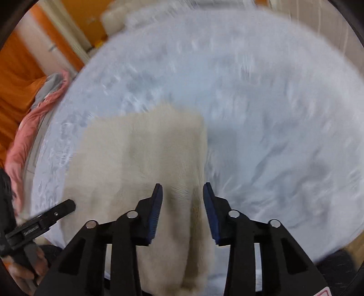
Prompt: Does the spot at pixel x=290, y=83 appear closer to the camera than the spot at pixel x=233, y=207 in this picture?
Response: no

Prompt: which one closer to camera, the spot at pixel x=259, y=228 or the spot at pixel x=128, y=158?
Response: the spot at pixel x=259, y=228

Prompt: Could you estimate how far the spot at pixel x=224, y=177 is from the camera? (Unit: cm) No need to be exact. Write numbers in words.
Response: seventeen centimetres

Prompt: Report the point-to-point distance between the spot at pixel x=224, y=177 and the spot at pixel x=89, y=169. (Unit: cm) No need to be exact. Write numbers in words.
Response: twenty centimetres

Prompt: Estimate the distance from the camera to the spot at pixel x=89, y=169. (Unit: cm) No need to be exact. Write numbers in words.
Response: eighteen centimetres

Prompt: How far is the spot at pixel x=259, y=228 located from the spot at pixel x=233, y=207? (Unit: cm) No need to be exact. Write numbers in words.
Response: nine centimetres

